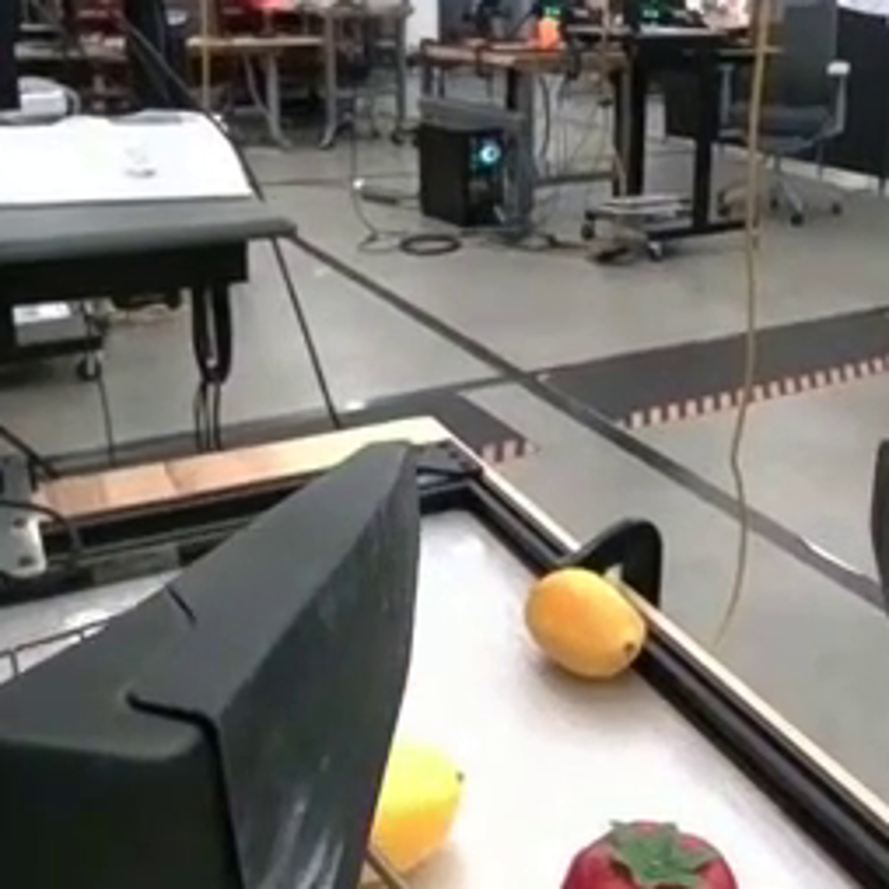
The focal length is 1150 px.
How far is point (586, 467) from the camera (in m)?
2.933
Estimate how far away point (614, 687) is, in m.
0.624
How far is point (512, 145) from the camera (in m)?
5.377
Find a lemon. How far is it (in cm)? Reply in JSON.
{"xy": [586, 624], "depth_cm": 61.5}
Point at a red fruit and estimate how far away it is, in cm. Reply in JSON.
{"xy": [649, 873], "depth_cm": 40.8}
